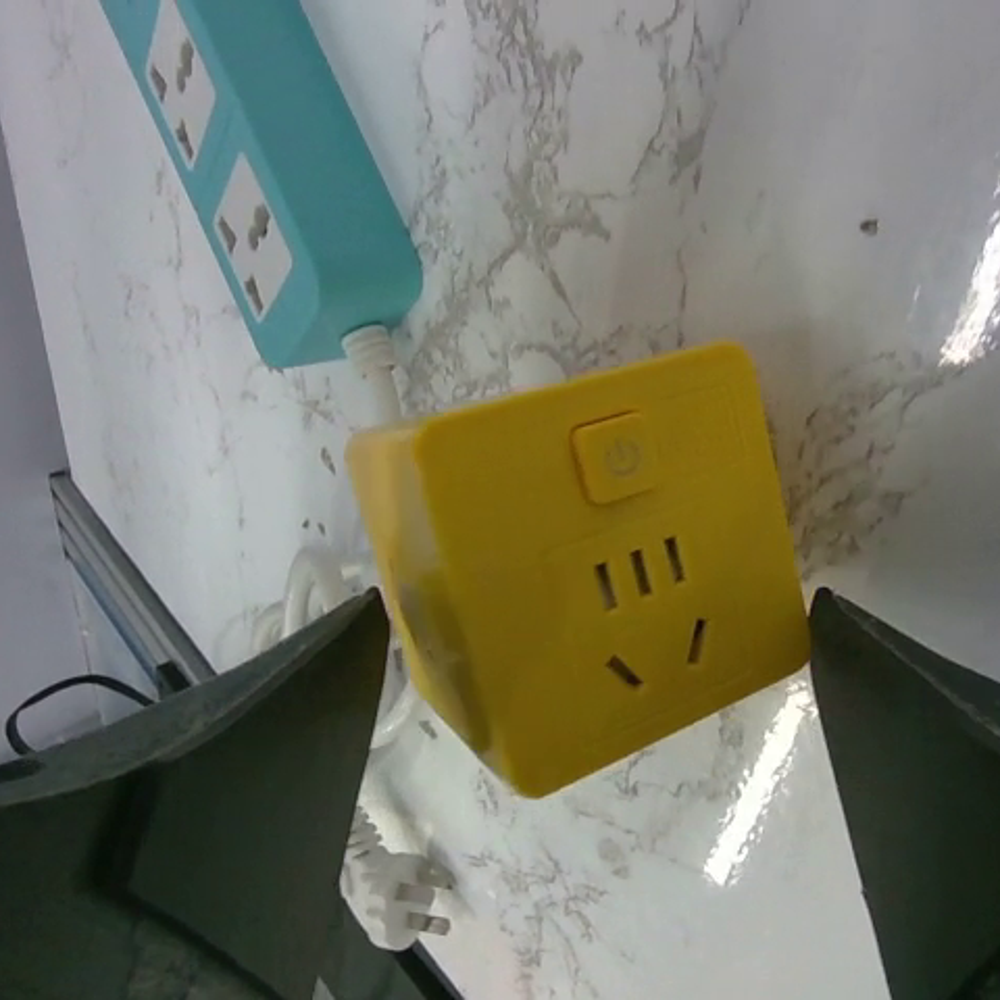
gap fingertips the yellow cube adapter: 3.5 centimeters.
